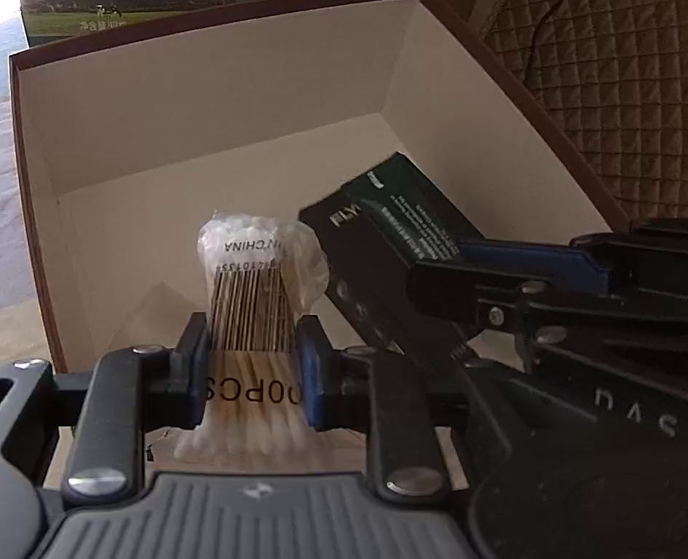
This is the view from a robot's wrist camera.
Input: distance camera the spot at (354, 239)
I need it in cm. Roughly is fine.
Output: 28 cm
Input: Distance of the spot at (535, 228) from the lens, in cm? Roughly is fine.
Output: 29 cm
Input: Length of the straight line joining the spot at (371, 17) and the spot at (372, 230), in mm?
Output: 129 mm
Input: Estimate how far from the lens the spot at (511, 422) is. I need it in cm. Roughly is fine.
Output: 8 cm
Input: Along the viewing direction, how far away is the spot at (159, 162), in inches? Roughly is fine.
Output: 13 in
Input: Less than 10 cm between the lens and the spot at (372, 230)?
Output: No
